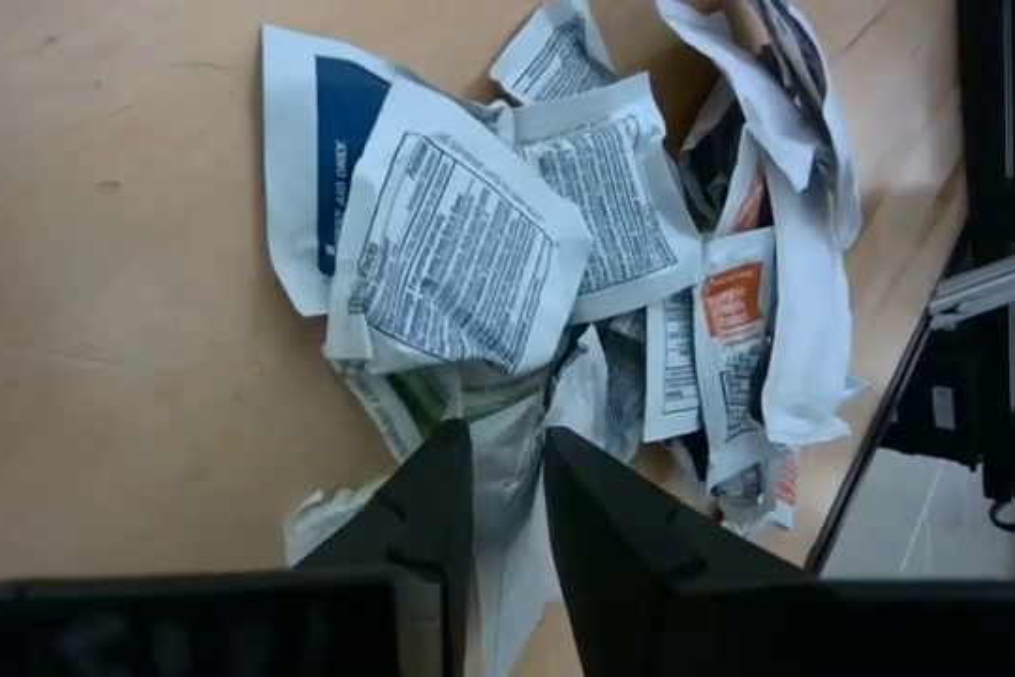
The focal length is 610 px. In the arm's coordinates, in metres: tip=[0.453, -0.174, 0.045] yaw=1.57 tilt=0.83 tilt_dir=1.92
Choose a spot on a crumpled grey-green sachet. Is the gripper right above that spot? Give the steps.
Crumpled grey-green sachet: at (502, 452)
Spot straight below the gripper: (510, 449)
Error right in the picture ≈ -0.001 m
Error up in the picture ≈ -0.001 m
Picture right, in the arm's axes = (cos(yaw), sin(yaw)) = (cos(1.57), sin(1.57)) = (0.001, 1.000)
Picture up, in the arm's axes = (-sin(yaw), cos(yaw)) = (-1.000, 0.001)
Move = error right × picture right + error up × picture up = -0.001 × (0.001, 1.000) + (-0.001) × (-1.000, 0.001) = (0.001, -0.001) m
New position = tip + move = (0.453, -0.174) + (0.001, -0.001) = (0.454, -0.175) m
Length of the move = √(0.001² + (-0.001)²) = 0.001 m
Lined up (within 0.02 m)? 0.001 < 0.02, so yes
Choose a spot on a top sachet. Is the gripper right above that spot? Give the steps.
Top sachet: at (455, 254)
Spot straight below the gripper: (510, 449)
Error right in the picture ≈ -0.012 m
Error up in the picture ≈ 0.034 m
Picture right, in the arm's axes = (cos(yaw), sin(yaw)) = (cos(1.57), sin(1.57)) = (0.001, 1.000)
Picture up, in the arm's axes = (-sin(yaw), cos(yaw)) = (-1.000, 0.001)
Move = error right × picture right + error up × picture up = -0.012 × (0.001, 1.000) + 0.034 × (-1.000, 0.001) = (-0.034, -0.012) m
New position = tip + move = (0.453, -0.174) + (-0.034, -0.012) = (0.419, -0.186) m
Length of the move = √((-0.034)² + (-0.012)²) = 0.036 m
Lined up (within 0.02 m)? 0.036 ≥ 0.02, so no
